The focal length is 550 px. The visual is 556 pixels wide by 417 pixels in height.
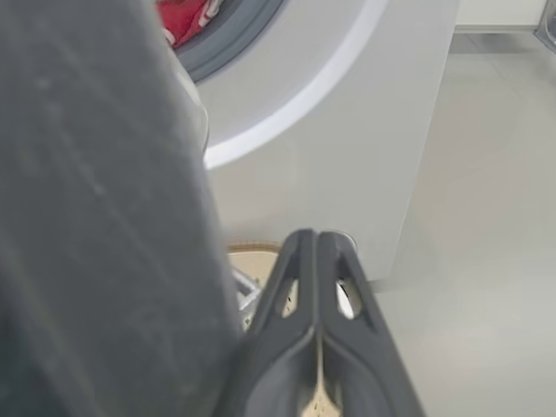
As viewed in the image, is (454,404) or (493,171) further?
(493,171)

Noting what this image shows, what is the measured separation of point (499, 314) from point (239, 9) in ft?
1.71

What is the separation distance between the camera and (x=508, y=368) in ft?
2.09

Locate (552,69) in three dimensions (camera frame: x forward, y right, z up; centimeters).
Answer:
(112.9, 59.3, 30.0)

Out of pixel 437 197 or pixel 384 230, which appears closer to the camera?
pixel 384 230

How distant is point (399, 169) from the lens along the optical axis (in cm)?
50.8

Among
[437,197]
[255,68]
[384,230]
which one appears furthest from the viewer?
[437,197]

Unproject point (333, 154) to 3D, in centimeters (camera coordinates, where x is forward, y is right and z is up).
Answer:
(48.1, 5.0, 4.8)

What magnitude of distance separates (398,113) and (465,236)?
389 mm

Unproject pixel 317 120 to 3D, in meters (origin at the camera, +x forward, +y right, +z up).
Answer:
(0.450, 0.034, 0.073)

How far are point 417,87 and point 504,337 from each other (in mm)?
383

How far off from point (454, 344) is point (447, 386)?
61 millimetres

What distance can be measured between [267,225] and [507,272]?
40.3cm

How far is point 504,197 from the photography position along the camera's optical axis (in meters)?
0.84

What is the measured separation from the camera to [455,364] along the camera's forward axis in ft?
2.07

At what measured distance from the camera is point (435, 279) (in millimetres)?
724

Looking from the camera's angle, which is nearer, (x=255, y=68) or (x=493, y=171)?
(x=255, y=68)

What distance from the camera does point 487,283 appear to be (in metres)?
0.73

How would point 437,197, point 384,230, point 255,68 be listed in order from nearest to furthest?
point 255,68 → point 384,230 → point 437,197

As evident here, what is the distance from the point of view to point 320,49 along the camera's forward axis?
16.54 inches

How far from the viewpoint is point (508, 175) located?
877 millimetres

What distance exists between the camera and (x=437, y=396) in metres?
0.59

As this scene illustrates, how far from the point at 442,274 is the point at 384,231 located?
0.21 meters
